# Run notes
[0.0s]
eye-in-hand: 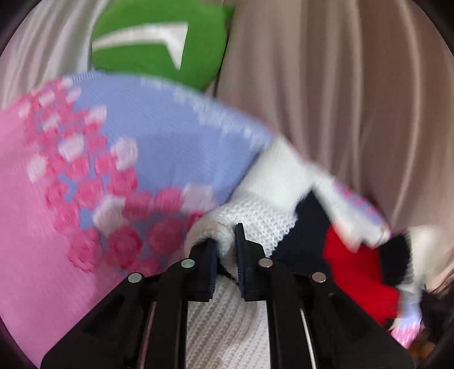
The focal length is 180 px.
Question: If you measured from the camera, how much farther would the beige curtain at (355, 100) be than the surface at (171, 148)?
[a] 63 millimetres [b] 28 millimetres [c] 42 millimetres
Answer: c

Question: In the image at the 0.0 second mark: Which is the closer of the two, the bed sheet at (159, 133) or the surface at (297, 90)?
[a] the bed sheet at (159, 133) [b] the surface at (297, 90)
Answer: a

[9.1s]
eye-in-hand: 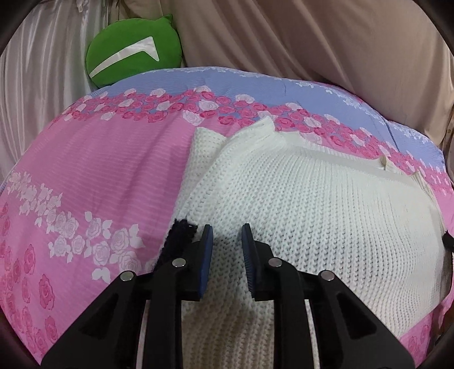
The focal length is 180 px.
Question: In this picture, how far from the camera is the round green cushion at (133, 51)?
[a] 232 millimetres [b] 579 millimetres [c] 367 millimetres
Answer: c

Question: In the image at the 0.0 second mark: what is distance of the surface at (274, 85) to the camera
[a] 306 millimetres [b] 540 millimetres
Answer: a

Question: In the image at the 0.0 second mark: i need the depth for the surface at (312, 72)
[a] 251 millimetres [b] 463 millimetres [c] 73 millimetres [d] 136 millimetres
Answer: a

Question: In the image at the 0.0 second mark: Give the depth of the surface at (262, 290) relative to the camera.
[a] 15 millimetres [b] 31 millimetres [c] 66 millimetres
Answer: c

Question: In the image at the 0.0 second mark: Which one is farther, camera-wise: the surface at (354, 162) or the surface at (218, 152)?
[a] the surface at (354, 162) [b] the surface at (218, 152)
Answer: a

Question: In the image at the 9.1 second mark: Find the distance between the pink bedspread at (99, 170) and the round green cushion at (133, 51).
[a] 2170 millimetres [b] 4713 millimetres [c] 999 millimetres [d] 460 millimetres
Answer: d

